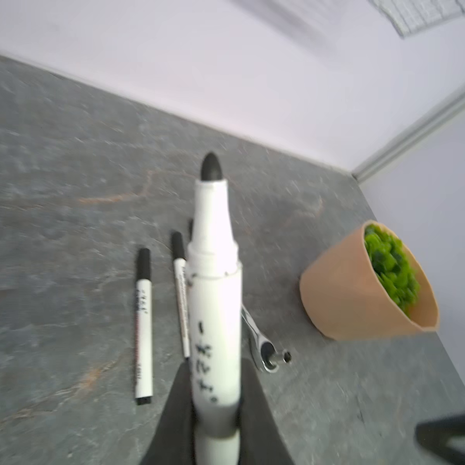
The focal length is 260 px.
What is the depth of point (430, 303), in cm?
33.7
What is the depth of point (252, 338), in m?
0.309
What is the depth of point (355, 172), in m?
0.787
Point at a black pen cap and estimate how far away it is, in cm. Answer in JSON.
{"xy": [143, 255], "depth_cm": 28.8}
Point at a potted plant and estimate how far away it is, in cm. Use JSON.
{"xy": [365, 289], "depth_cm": 29.8}
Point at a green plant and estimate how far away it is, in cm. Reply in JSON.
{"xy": [391, 267], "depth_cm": 31.8}
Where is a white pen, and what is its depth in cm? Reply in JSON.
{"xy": [213, 265], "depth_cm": 5.7}
